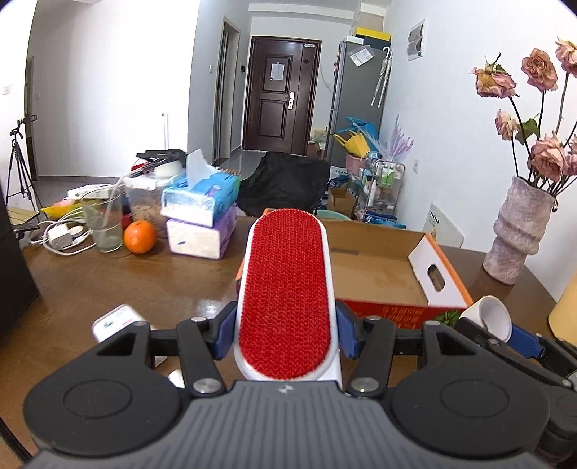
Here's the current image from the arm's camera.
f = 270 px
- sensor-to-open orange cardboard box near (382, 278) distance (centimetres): 47.0
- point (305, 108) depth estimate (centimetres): 416.5
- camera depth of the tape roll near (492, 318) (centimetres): 16.9
